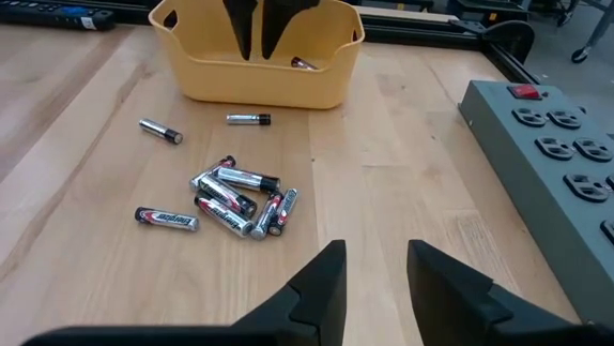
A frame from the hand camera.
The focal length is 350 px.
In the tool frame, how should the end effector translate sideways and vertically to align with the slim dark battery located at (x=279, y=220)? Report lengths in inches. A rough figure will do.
2 to the left and 2 down
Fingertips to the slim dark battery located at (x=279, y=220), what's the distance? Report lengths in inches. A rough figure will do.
6
